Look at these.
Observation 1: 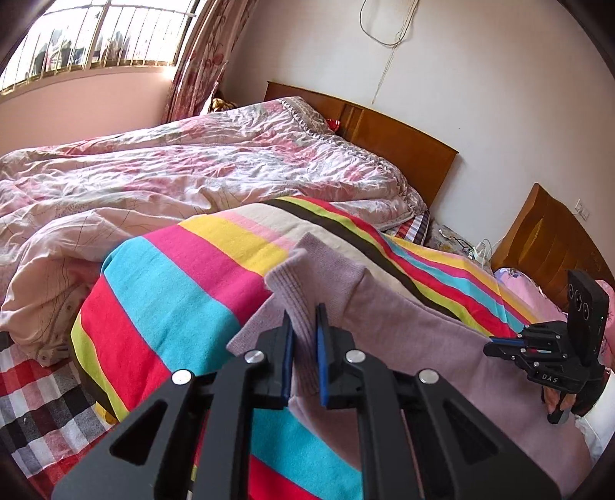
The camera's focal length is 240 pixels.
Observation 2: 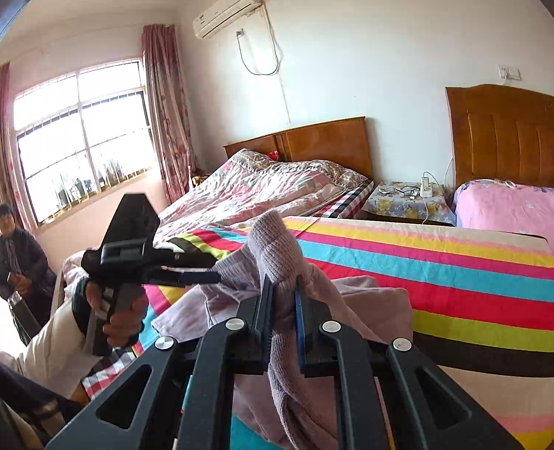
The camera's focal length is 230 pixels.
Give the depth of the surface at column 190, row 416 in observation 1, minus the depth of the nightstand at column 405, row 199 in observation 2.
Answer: -1095 millimeters.
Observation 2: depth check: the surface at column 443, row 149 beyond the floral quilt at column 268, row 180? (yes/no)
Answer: No.
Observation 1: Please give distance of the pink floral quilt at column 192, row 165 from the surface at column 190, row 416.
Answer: 840 millimeters.
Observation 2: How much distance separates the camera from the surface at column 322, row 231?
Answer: 592 millimeters.
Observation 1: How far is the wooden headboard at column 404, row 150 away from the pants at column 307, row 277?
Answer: 1536 millimeters.
